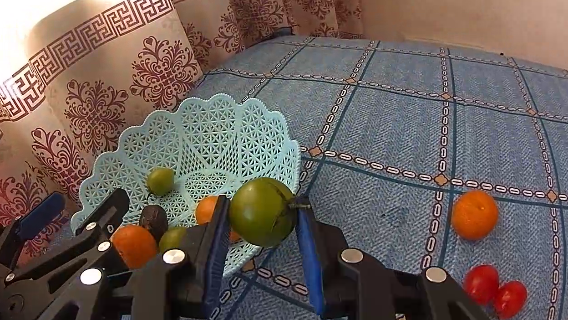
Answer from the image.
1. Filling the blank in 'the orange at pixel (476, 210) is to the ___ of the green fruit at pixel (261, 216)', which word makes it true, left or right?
Right
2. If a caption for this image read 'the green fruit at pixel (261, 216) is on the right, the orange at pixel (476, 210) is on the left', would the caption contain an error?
Yes
